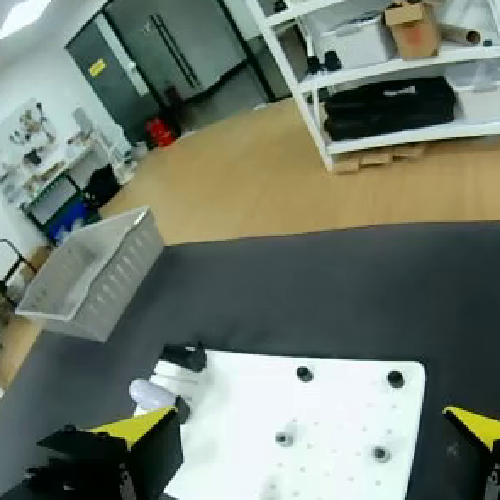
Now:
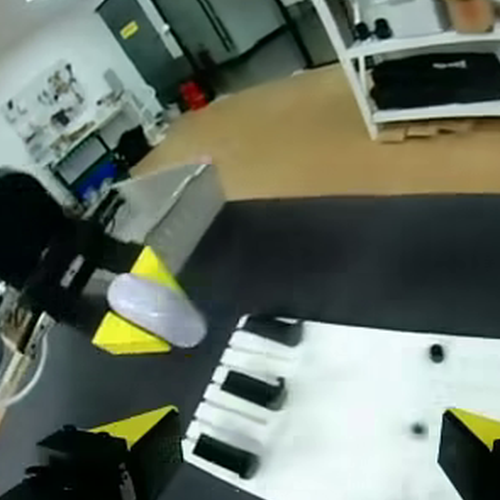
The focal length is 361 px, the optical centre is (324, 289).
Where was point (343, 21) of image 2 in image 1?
[297, 54]
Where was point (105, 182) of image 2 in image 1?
[77, 222]
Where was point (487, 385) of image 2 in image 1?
[349, 404]
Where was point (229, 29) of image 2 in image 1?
[193, 65]
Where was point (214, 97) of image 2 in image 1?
[180, 133]
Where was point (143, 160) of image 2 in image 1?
[112, 199]
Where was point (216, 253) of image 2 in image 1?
[153, 295]
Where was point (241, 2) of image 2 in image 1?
[204, 38]
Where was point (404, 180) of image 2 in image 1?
[358, 209]
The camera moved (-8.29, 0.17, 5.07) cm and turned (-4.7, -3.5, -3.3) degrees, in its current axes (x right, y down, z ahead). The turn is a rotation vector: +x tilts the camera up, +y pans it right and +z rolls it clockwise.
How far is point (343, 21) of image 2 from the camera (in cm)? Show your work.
In image 1: (297, 54)
Lens distortion: too large to triangulate
Estimated depth ≈ 255.6 cm
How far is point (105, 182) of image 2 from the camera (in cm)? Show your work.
In image 1: (77, 222)
Lens distortion: too large to triangulate
Estimated depth ≈ 315.1 cm
